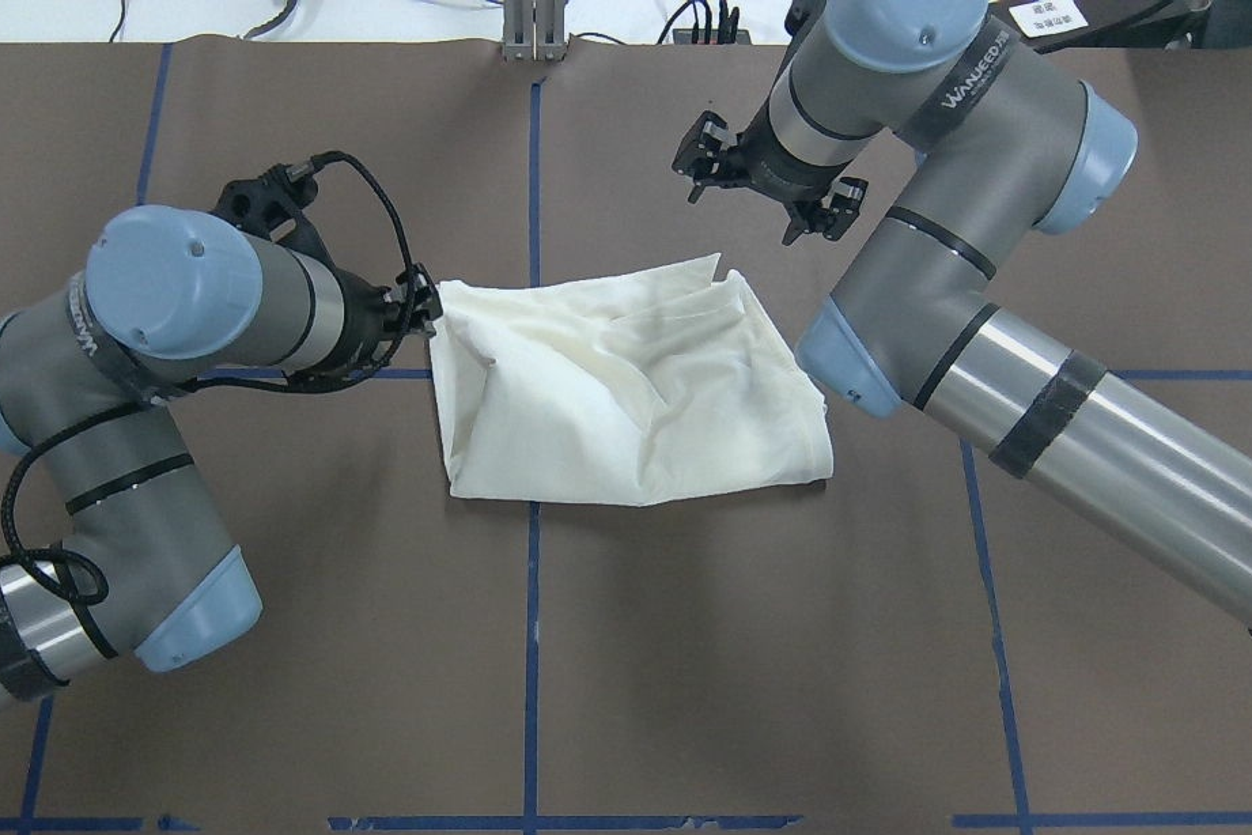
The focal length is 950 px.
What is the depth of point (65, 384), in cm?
52.2
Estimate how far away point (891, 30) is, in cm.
50.1
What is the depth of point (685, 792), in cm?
76.7
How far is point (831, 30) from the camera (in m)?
0.534
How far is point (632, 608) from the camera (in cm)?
82.1
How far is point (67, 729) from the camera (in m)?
0.781
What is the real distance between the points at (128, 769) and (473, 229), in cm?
58.5
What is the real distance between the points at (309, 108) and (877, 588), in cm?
75.7
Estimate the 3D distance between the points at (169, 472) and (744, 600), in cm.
48.7
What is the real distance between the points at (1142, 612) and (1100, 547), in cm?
6.4
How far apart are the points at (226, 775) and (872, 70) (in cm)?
68.2
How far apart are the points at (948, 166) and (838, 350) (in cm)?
11.9
